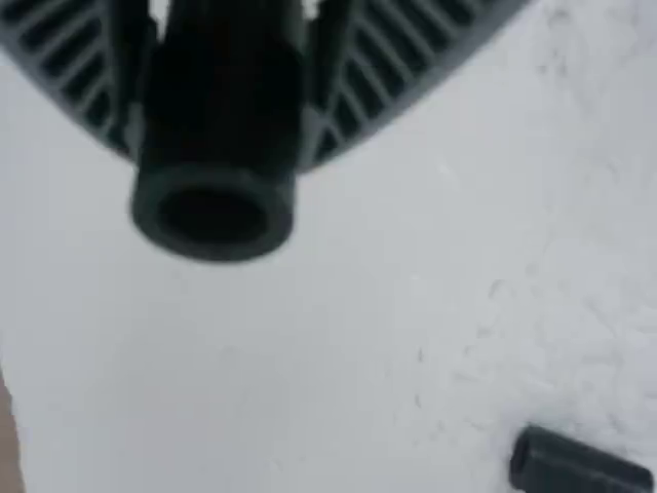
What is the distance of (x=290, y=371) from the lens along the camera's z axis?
0.811ft

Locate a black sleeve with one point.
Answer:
(216,176)

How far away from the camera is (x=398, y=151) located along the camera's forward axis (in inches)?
11.07

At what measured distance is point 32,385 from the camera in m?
0.243

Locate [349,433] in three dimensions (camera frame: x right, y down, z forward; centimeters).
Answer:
(0.6, 9.6, 23.9)

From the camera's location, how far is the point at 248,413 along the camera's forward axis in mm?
241

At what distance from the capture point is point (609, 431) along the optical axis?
9.56 inches

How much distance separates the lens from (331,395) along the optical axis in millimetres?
244

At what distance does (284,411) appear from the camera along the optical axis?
24.1 cm

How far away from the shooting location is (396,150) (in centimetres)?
28.1

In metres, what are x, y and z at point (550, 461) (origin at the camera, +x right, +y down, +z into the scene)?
(0.106, 0.107, 0.232)
